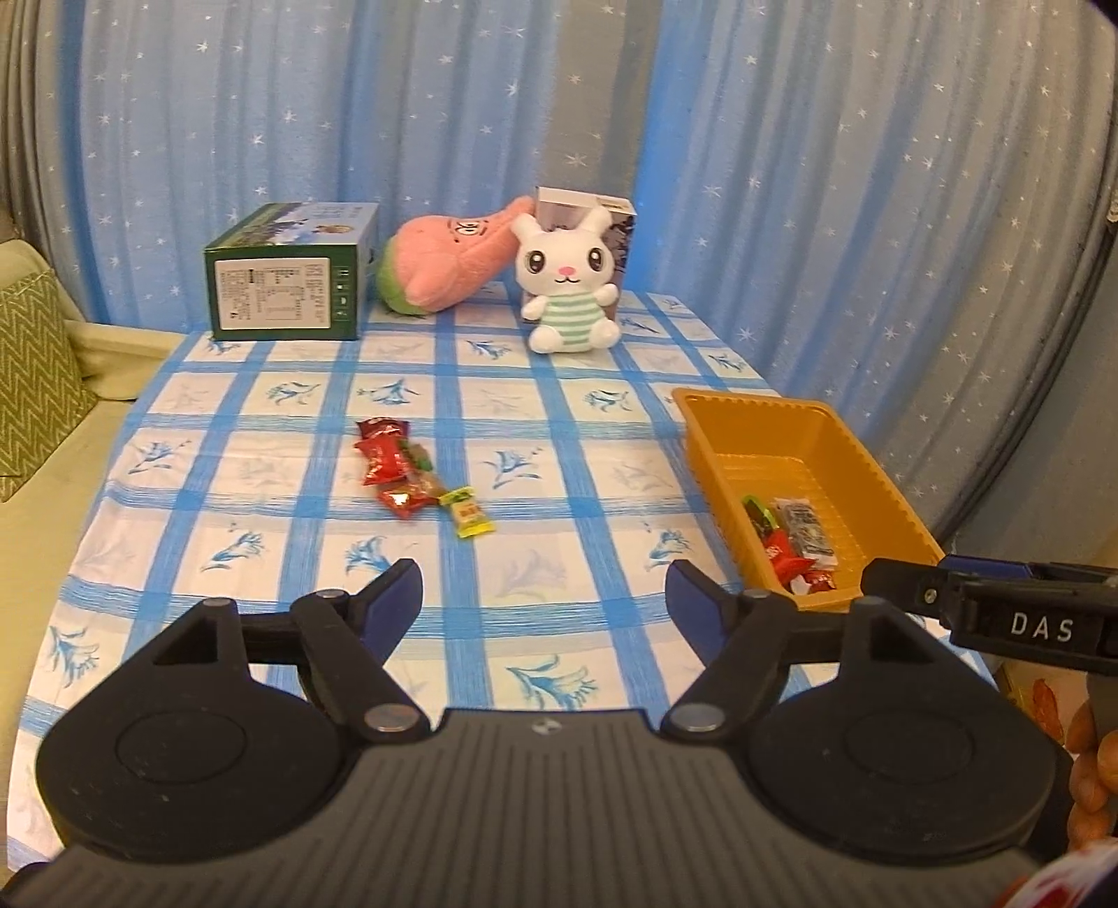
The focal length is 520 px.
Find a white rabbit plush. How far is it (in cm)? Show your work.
Pixel: (564, 269)
Edge pixels: (562, 229), (574, 352)
Size in the image = √((574 - 562)² + (352 - 229)²) = 124 px
True size ≈ 16.0 cm
Distance from the camera = focal length × true size / size in the image = 520 × 16.0 / 124 = 67.1 cm
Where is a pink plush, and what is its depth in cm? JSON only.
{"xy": [437, 260], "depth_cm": 65.6}
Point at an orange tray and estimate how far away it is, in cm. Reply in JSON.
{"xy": [770, 449], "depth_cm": 56.8}
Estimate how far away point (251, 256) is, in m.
0.538
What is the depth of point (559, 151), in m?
0.768
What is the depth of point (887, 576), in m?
0.178
